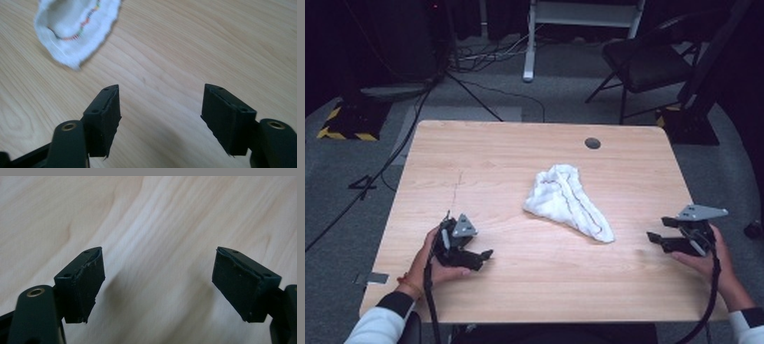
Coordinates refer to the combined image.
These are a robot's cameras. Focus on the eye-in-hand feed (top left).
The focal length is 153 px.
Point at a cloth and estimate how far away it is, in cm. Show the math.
Position in the image: (75, 29)
Opposite edges: (36, 35), (107, 35)
Size in the image = 107 − 36 = 71 px
Actual size ≈ 7.9 cm
Distance = focal length × actual size / size in the image = 153 × 7.9 / 71 = 17.0 cm
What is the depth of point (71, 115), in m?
0.136
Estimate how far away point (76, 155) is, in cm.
4.9
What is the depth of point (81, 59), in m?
0.165
